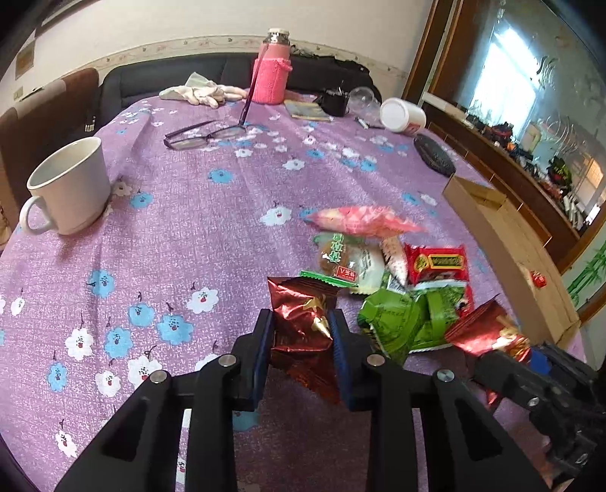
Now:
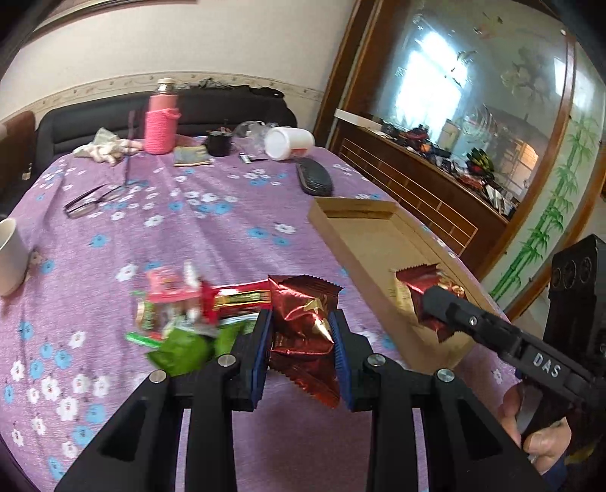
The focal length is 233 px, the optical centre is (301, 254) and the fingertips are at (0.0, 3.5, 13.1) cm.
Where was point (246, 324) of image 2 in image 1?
[449, 291]
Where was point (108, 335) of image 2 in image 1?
[260, 296]
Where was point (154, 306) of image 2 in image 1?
[341, 254]
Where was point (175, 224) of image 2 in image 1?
[321, 172]
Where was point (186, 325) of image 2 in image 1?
[396, 286]
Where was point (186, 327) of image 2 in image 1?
[398, 289]
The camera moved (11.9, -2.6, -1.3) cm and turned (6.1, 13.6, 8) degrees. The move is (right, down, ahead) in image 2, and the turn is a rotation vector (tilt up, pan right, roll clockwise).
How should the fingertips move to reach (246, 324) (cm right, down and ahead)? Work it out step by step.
In image 1: (449, 291)
Lens distortion: too large to triangulate
Depth by eye ≈ 17.6 cm
Right of the camera ≈ -4.4 cm
Down from the camera ≈ 5.6 cm
From the fingertips = (right, down, depth) − fingertips = (-4.4, 5.6, 17.6) − (0.0, 3.5, 13.1) = (-4.4, 2.1, 4.5) cm
Between the fingers? no
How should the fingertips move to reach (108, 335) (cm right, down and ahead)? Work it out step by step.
In image 1: (260, 296)
Lens distortion: too large to triangulate
Depth by eye ≈ 14.7 cm
Right of the camera ≈ -17.4 cm
Down from the camera ≈ 7.3 cm
From the fingertips = (right, down, depth) − fingertips = (-17.4, 7.3, 14.7) − (0.0, 3.5, 13.1) = (-17.4, 3.8, 1.6) cm
Between the fingers? no
